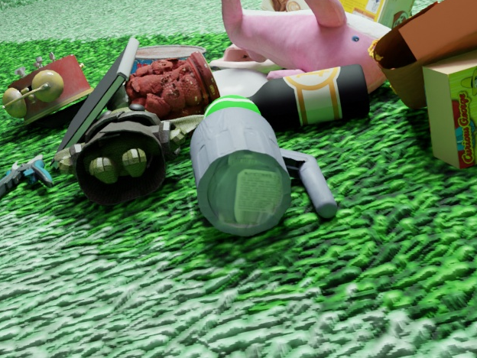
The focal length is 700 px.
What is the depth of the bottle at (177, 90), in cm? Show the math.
Endpoints: (201, 52), (153, 114)
Real size ≈ 9.6 cm
Size in pixels = sqrt((201 - 153)^2 + (114 - 52)^2) = 78 px
Distance = focal length * real size / size in pixels = 700 * 9.6 / 78 = 86.2 cm
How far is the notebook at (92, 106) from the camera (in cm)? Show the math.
Endpoints: (138, 45), (54, 161)
Real size ≈ 18.8 cm
Size in pixels = sqrt((138 - 54)^2 + (161 - 45)^2) = 143 px
Distance = focal length * real size / size in pixels = 700 * 18.8 / 143 = 92.0 cm
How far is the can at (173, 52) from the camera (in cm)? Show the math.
Endpoints: (132, 67), (205, 50)
Real size ≈ 11.9 cm
Size in pixels = sqrt((205 - 132)^2 + (67 - 50)^2) = 75 px
Distance = focal length * real size / size in pixels = 700 * 11.9 / 75 = 111.1 cm
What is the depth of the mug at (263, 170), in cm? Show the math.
Endpoints: (196, 196), (333, 196)
Real size ≈ 12.1 cm
Size in pixels = 333 - 196 = 137 px
Distance = focal length * real size / size in pixels = 700 * 12.1 / 137 = 61.8 cm
